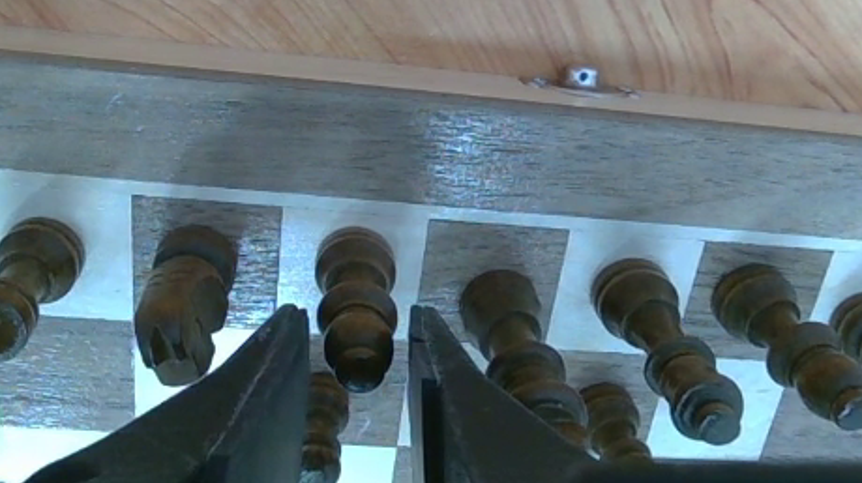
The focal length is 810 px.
Measure the gap from the fingertips to the board near (130, 137). (Unit: inches) Reply in plain English.
approx 2.3 inches
